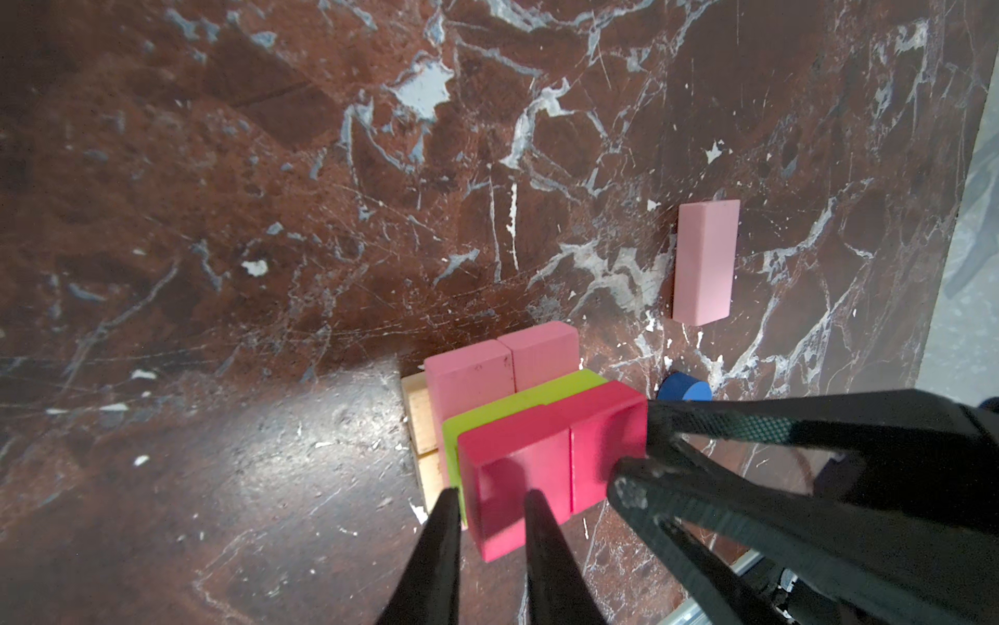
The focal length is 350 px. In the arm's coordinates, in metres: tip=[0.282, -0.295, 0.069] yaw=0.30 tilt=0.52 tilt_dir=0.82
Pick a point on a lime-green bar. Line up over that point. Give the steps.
Lime-green bar: at (563, 387)
Where the gripper would land: (494, 513)
Error right in the image: about 0.038 m
Error up in the image: about 0.019 m
Image right, in the arm's axes = (cos(yaw), sin(yaw)) = (cos(0.30), sin(0.30)) = (0.955, 0.296)
Image up, in the arm's axes = (-sin(yaw), cos(yaw)) = (-0.296, 0.955)
Move = error right * image right + error up * image up = 0.038 * (0.955, 0.296) + 0.019 * (-0.296, 0.955) = (0.031, 0.029) m
Goal = tip + move = (0.282, -0.295) + (0.031, 0.029) = (0.313, -0.266) m
Length of the move = sqrt(0.031^2 + 0.029^2) = 0.042 m
Lined up to begin with (within 0.02 m)? 0.042 >= 0.02, so no
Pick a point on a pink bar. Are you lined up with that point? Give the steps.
Pink bar: at (709, 220)
Where the gripper would land: (494, 513)
Error right in the image: about 0.142 m
Error up in the image: about 0.073 m
Image right, in the arm's axes = (cos(yaw), sin(yaw)) = (cos(0.30), sin(0.30)) = (0.955, 0.296)
Image up, in the arm's axes = (-sin(yaw), cos(yaw)) = (-0.296, 0.955)
Move = error right * image right + error up * image up = 0.142 * (0.955, 0.296) + 0.073 * (-0.296, 0.955) = (0.114, 0.112) m
Goal = tip + move = (0.282, -0.295) + (0.114, 0.112) = (0.396, -0.183) m
Length of the move = sqrt(0.114^2 + 0.112^2) = 0.160 m
Lined up (within 0.02 m)? 0.160 >= 0.02, so no
